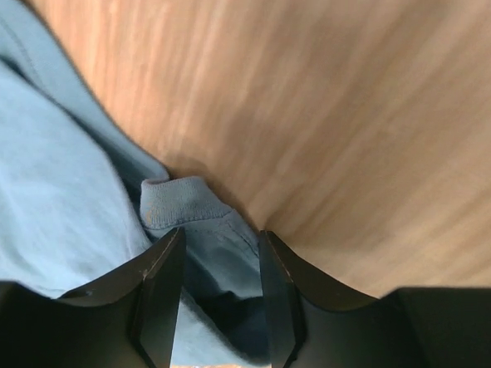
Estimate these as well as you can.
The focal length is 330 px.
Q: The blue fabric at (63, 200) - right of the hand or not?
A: no
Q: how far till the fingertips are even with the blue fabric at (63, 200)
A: 1.6 inches
